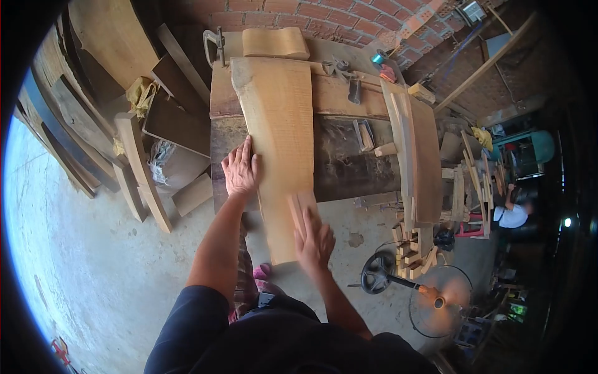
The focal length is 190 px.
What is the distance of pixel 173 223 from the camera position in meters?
1.013

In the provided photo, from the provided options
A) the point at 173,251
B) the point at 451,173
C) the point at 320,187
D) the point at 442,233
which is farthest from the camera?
the point at 442,233

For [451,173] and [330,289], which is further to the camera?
[451,173]

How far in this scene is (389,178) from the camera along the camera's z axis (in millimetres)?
639

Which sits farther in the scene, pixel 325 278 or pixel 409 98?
pixel 409 98

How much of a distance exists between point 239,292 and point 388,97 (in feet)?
2.981

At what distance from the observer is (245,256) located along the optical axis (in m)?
0.793

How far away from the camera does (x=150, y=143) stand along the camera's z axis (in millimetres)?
632

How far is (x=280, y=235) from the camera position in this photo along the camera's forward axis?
49.8cm

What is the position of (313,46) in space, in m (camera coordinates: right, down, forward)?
(0.059, -0.580, 0.629)

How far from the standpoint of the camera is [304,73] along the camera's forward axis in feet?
1.746

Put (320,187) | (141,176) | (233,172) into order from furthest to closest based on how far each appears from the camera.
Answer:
(141,176) > (320,187) > (233,172)

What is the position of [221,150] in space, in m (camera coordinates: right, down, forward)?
(-0.210, -0.101, 0.484)

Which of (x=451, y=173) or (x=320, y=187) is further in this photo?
(x=451, y=173)

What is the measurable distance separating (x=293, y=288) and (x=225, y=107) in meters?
1.197

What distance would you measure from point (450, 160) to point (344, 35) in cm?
152.6

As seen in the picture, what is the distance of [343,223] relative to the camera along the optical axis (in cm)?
136.0

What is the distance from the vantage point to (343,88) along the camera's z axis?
0.607 metres

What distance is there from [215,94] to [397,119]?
0.652 metres

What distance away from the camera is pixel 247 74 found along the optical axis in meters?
0.475

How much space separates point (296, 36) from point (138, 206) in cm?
114.8

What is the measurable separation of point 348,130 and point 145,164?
81.7cm

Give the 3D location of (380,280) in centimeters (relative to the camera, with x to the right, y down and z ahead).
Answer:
(66.1, 75.2, 133.6)
